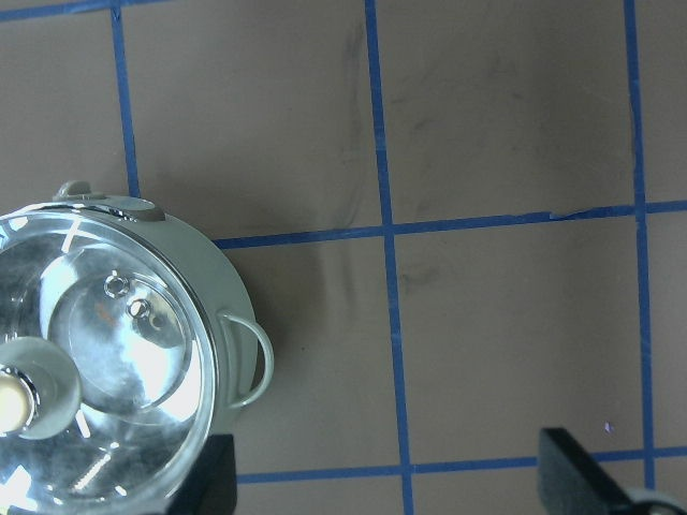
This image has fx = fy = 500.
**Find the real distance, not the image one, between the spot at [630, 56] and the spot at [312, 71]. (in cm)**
roughly 29.3 cm

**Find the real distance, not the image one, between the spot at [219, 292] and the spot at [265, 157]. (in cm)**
roughly 14.9 cm

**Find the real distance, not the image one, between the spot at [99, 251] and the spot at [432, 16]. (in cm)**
roughly 35.9 cm

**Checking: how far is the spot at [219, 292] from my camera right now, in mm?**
roughly 394 mm

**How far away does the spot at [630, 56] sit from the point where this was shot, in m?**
roughly 0.453 m

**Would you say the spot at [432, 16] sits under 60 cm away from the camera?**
yes

